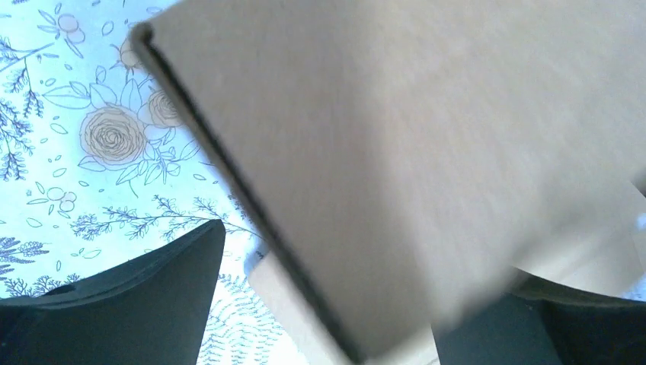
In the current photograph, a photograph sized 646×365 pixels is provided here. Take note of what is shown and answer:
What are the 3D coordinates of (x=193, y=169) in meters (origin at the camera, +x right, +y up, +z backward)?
(-0.092, 0.011, -0.228)

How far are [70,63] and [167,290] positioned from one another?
7.47 inches

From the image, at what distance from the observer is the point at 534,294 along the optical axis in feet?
0.23

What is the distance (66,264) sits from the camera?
0.22 m

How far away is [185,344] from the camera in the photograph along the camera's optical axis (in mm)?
108

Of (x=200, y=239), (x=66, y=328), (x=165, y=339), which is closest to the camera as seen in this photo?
(x=66, y=328)

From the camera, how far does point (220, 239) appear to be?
0.14 m

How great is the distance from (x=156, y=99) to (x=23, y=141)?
82mm

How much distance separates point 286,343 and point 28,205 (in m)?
0.20

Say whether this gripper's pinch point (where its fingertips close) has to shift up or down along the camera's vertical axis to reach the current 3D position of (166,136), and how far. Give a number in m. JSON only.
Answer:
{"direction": "up", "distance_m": 0.052}

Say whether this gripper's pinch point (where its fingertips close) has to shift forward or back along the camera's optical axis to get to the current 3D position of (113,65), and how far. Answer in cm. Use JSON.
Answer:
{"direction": "forward", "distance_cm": 5.9}

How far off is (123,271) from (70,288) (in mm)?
13

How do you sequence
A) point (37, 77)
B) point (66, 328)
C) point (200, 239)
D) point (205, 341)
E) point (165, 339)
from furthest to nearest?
point (205, 341)
point (37, 77)
point (200, 239)
point (165, 339)
point (66, 328)

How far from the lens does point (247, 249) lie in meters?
0.24

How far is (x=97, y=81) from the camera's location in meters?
0.21

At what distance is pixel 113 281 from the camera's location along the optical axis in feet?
0.26

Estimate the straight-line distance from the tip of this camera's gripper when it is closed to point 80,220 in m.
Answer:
0.17

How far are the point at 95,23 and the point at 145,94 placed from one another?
0.05 metres

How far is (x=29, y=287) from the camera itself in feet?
0.70

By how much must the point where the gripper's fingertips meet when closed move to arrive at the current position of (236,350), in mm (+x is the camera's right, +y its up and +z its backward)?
(-66, -109, -103)

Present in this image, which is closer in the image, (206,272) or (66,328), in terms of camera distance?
(66,328)

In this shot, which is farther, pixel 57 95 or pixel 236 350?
pixel 236 350

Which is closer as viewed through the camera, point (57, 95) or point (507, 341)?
point (507, 341)

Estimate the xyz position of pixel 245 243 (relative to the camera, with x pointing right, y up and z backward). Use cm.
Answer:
(-5.9, -4.3, -24.4)

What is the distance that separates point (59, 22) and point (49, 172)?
0.09m

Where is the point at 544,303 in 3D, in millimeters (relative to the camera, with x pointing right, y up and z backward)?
(42, -23, -62)

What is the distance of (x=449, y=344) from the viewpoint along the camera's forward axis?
0.11 metres
